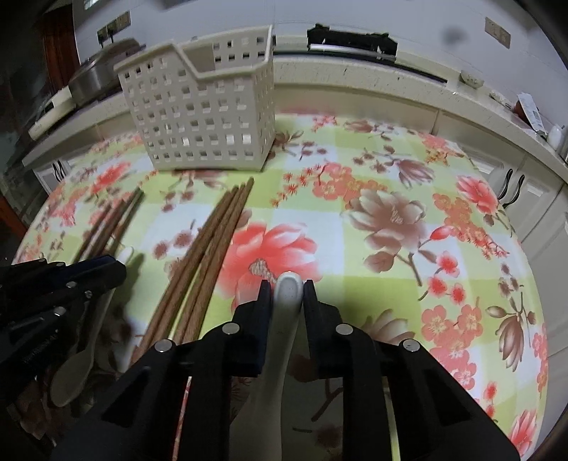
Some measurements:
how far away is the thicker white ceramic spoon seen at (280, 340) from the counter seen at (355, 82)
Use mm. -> The counter seen at (355, 82) and the thicker white ceramic spoon seen at (280, 340) are 322 millimeters apart.
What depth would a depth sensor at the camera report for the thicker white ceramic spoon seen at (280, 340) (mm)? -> The camera sees the thicker white ceramic spoon seen at (280, 340) at a depth of 110 millimeters.
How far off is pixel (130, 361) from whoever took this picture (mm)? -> The depth of pixel (130, 361) is 103 millimeters.
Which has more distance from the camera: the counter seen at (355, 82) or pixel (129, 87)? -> When pixel (129, 87) and the counter seen at (355, 82) are compared by camera distance, the farther is the counter seen at (355, 82).
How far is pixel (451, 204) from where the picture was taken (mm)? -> Seen from the camera, pixel (451, 204) lies at a depth of 187 millimeters.
